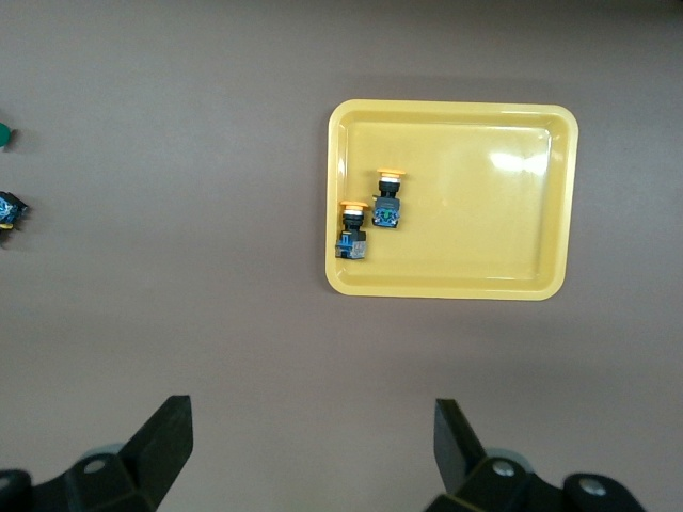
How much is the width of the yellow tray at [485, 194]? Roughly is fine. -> 33 cm
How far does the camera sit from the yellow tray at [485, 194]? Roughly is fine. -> 58 cm
